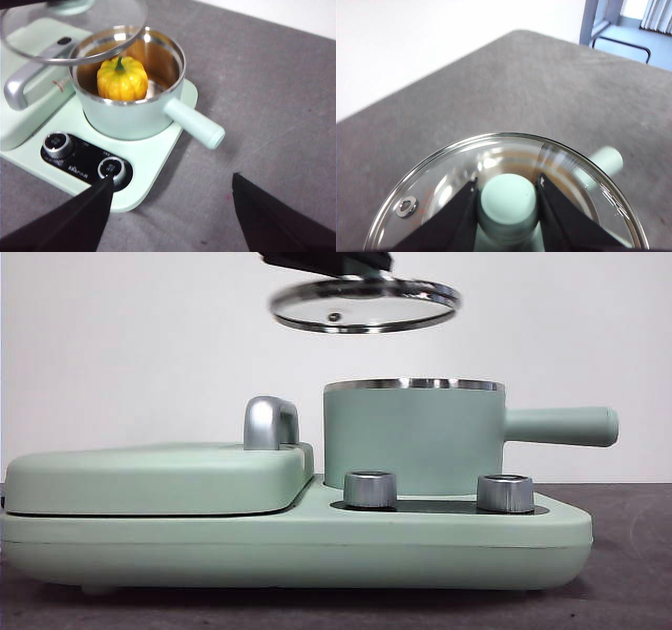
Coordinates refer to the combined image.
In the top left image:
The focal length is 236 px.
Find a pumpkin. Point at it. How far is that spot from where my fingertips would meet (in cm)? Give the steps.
Where the fingertips would meet: pixel (173, 181), depth: about 12.3 cm
Pumpkin: pixel (122, 79), depth: about 34.8 cm
Ahead = object depth - fingertip depth = 34.8 - 12.3 = 22.5 cm
Right of the fingertips: about -7.4 cm
Down from the fingertips: about -9.7 cm
Straight-line distance = sqrt(ahead^2 + right^2 + down^2) = sqrt(22.5^2 + (-7.4)^2 + (-9.7)^2) = 25.6 cm
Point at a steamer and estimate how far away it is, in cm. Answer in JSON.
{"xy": [131, 118], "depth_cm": 30.1}
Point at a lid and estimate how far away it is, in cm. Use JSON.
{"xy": [73, 31], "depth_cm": 43.8}
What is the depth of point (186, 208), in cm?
34.9
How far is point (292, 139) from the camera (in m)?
0.432
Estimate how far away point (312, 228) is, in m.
0.073
